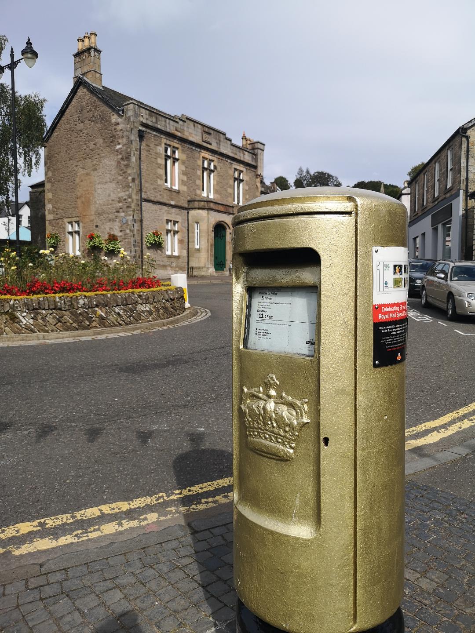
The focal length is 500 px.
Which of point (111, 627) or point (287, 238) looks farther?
point (111, 627)

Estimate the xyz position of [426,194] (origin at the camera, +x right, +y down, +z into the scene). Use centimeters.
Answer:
(1278, -824, 3350)

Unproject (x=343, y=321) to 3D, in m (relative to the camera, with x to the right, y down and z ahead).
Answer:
(0.37, 0.02, 1.72)

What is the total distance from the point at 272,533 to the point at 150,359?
667 centimetres

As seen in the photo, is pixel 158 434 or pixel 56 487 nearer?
pixel 56 487

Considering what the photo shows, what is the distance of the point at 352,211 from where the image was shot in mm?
1729

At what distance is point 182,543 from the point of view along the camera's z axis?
2.99 meters

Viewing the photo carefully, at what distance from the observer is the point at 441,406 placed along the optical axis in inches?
229

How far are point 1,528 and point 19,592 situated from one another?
834mm

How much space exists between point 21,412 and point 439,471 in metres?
4.30

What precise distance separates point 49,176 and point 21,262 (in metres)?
20.3

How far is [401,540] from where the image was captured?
1.95 meters

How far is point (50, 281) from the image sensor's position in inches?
473

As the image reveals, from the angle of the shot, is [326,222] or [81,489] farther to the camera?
[81,489]

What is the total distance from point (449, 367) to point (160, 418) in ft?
15.7

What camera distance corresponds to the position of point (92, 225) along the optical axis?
1153 inches

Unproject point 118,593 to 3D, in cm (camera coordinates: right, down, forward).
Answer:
(-60, 140, 251)

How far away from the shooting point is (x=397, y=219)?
1.84 metres

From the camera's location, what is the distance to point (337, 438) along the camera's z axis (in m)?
1.73

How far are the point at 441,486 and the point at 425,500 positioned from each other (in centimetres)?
35

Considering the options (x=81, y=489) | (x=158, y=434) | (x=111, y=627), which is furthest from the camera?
(x=158, y=434)

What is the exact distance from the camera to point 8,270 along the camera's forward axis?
39.6 feet

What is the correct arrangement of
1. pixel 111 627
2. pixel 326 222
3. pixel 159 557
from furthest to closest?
pixel 159 557, pixel 111 627, pixel 326 222
